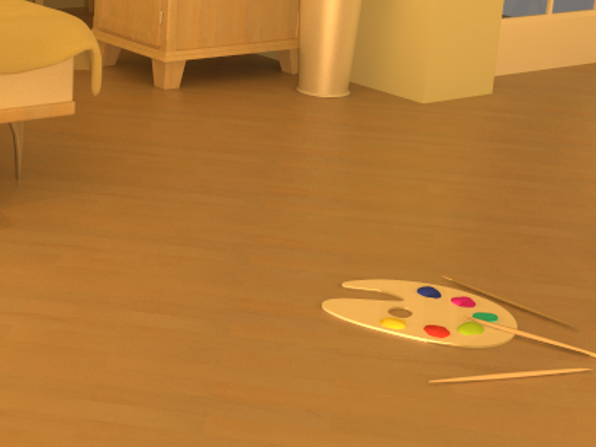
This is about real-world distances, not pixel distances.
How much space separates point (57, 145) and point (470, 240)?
119cm

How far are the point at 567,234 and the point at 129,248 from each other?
3.48 ft

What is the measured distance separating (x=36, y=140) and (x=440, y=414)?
176 cm

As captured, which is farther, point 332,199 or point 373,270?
point 332,199

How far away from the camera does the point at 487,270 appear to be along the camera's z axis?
2878 millimetres

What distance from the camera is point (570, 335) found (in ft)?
8.44

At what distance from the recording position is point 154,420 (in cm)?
208

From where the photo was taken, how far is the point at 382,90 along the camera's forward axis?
14.7ft

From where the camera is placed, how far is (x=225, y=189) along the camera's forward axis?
3.27 metres

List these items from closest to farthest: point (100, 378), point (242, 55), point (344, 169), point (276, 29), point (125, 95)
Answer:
point (100, 378) < point (344, 169) < point (125, 95) < point (276, 29) < point (242, 55)

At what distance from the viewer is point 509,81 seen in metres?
4.77

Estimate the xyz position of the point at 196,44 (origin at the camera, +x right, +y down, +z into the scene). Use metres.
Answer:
(-0.34, -0.61, 4.33)

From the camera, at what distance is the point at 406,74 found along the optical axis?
438 cm

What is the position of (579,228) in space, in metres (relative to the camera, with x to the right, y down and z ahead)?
(0.67, 0.01, 3.21)

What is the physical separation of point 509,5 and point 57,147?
6.63 feet

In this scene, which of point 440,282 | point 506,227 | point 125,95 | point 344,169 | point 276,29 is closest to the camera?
point 440,282

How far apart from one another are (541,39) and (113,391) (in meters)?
3.21

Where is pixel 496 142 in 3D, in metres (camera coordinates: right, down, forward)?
(0.58, -0.24, 3.93)

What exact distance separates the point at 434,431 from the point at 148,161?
1535 millimetres

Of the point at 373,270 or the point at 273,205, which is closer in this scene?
the point at 373,270

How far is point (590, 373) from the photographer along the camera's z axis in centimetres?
241

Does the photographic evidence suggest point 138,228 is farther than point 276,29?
No

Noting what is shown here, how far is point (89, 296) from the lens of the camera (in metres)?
2.53
